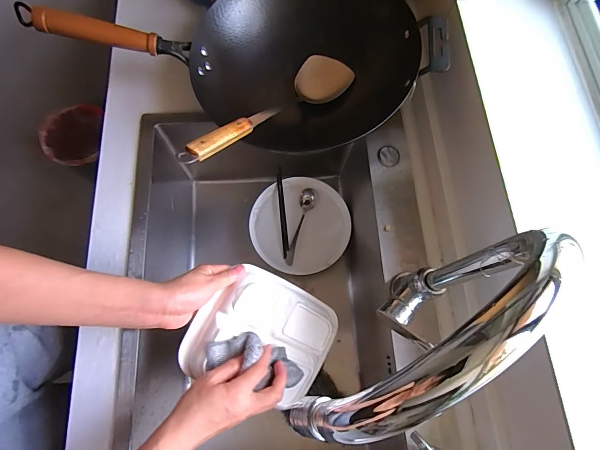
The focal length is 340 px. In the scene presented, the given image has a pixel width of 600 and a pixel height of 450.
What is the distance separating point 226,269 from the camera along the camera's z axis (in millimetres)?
472

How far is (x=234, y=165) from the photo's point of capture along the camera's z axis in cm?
72.1

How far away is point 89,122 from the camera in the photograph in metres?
1.268

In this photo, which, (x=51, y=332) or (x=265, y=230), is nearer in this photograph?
(x=51, y=332)

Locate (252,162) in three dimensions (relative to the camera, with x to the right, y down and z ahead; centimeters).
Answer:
(-10.2, -13.3, 71.8)

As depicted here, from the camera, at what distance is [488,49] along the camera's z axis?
1.641 feet

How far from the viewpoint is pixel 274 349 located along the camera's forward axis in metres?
0.477

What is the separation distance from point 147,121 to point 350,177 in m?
0.437

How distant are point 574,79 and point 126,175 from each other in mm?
688

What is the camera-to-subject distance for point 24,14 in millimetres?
461

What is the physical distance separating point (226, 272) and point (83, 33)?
38.5 centimetres

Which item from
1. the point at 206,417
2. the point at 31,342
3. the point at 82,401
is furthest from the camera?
the point at 31,342

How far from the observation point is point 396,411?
0.160 metres

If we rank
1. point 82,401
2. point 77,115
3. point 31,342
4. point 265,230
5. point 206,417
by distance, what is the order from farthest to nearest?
point 77,115 → point 265,230 → point 31,342 → point 82,401 → point 206,417

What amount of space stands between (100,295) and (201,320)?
136 mm

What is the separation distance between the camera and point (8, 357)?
443 millimetres

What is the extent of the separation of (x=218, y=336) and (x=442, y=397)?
13.92 inches

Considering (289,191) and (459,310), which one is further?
(289,191)

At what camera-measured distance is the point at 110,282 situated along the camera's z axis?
0.385 m

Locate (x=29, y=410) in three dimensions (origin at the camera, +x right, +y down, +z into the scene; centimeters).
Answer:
(-40.5, 27.9, 50.5)

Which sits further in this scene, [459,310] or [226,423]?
[459,310]

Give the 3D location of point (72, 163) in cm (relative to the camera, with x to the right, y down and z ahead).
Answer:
(-74.7, -20.0, 110.5)

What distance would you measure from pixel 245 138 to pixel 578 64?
480mm
